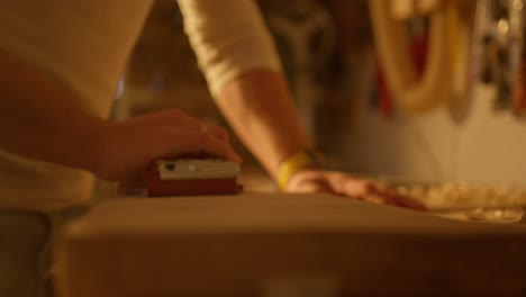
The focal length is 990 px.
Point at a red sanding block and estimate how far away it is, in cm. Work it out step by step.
Location: (192, 177)
Endpoints: (146, 179), (237, 174)
Apparent size = sqrt((237 - 146)^2 + (179 - 174)^2) = 91 px
Actual size: about 10.7 cm
Depth = focal length * actual size / apparent size = 990 * 10.7 / 91 = 116.4 cm
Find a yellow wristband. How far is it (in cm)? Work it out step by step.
Location: (292, 167)
Endpoints: (278, 185), (307, 151)
Apparent size = sqrt((307 - 278)^2 + (185 - 151)^2) = 45 px
Actual size: about 6.5 cm
Depth = focal length * actual size / apparent size = 990 * 6.5 / 45 = 143.0 cm
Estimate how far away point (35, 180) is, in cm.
127.0
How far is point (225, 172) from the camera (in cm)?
117.7
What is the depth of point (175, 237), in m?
0.843
